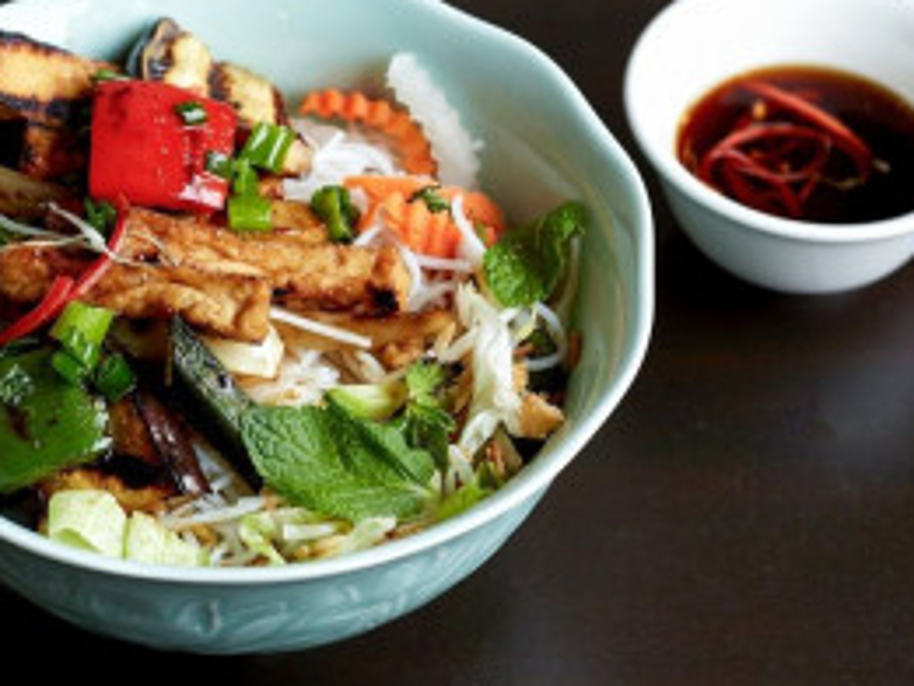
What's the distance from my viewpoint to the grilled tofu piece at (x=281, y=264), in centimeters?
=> About 56.8 cm
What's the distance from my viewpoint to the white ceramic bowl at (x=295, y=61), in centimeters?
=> About 62.0 cm
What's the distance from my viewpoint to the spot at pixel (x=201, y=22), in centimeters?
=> About 61.4 cm
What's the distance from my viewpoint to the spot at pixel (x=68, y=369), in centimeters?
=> About 54.5 cm
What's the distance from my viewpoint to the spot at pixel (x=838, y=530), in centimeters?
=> About 60.5 cm
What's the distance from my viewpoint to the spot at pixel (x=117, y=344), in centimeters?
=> About 56.5 cm
